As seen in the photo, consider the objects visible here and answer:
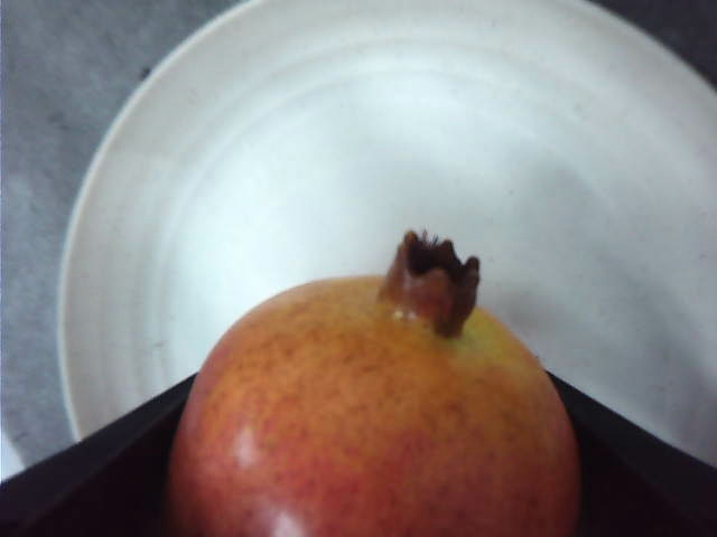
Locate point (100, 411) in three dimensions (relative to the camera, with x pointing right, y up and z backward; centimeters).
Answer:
(-8.8, -4.8, -16.8)

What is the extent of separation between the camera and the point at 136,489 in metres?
0.09

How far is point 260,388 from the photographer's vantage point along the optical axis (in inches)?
3.04

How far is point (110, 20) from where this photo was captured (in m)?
0.17

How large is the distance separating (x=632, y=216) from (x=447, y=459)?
0.09 meters

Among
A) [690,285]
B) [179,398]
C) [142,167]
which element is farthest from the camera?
[142,167]

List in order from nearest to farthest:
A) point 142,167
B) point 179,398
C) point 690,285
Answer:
point 179,398 → point 690,285 → point 142,167

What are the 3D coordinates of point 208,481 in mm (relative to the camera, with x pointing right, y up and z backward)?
(-23, -31, -74)

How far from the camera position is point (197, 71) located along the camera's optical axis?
0.14 metres

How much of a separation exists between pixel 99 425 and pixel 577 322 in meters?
0.15

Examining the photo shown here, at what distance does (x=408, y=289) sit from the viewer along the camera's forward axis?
82 millimetres

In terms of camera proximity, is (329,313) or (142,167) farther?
(142,167)

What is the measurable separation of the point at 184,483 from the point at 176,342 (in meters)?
0.10

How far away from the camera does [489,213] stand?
138mm

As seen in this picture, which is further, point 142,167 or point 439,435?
point 142,167

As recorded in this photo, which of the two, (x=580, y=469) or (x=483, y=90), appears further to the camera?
(x=483, y=90)

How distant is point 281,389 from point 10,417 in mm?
199

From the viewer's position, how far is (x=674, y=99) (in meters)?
0.11

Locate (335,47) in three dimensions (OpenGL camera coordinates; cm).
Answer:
(-0.9, 6.3, -14.5)

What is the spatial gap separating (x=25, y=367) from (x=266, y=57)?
0.16 metres

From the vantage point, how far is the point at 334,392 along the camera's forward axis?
2.92 inches

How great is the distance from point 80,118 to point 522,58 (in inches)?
5.99

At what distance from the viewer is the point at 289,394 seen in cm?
7.5
